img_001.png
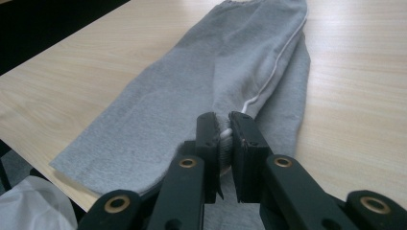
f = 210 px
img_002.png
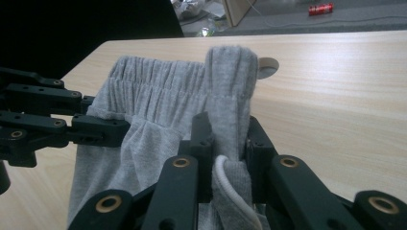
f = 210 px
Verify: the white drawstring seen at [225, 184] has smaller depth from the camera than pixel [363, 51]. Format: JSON {"result": true}
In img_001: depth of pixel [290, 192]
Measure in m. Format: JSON {"result_m": 0.057}
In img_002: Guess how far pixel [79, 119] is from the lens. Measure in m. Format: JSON {"result_m": 0.148}
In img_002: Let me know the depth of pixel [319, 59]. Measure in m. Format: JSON {"result_m": 0.277}
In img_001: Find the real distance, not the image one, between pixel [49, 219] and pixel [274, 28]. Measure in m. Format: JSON {"result_m": 0.421}
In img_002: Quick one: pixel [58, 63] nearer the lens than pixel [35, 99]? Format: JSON {"result": false}
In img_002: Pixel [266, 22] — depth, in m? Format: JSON {"result_m": 1.617}
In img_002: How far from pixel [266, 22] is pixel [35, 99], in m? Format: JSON {"result_m": 1.739}
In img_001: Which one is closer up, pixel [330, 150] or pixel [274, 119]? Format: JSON {"result": "pixel [330, 150]"}
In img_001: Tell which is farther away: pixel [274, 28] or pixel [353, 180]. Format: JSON {"result": "pixel [274, 28]"}
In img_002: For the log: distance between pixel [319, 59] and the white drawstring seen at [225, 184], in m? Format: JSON {"result_m": 0.268}
